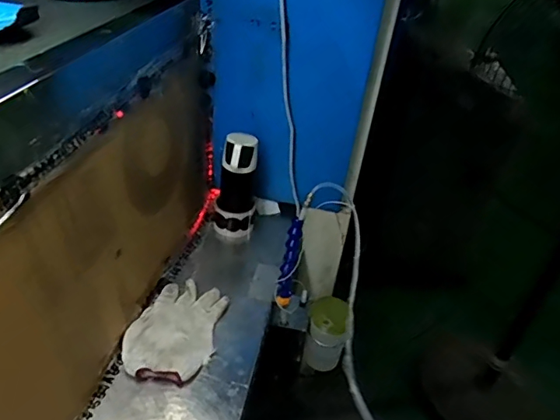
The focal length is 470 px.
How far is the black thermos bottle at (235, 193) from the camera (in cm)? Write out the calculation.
Edges: (238, 132), (232, 241)
Physical size ≈ 21.2 cm
Size in the image = √((238 − 232)² + (241 − 132)²) = 109 px
Depth = focal length × physical size ÷ size in the image = 470 × 21.2 ÷ 109 = 91.4 cm
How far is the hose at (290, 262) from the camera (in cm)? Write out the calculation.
Edges: (298, 217), (281, 307)
Physical size ≈ 15.3 cm
Size in the image = √((298 − 281)² + (307 − 217)²) = 92 px
Depth = focal length × physical size ÷ size in the image = 470 × 15.3 ÷ 92 = 78.2 cm
